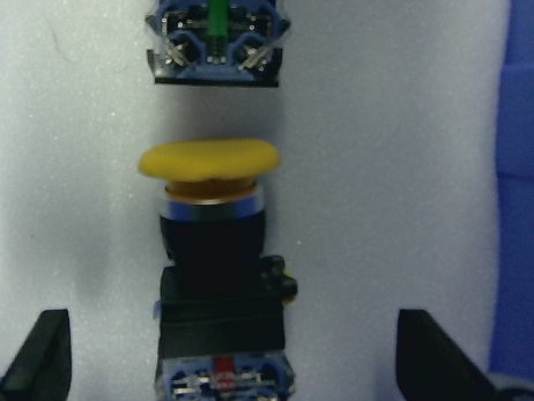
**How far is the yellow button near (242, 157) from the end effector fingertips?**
0.051 meters

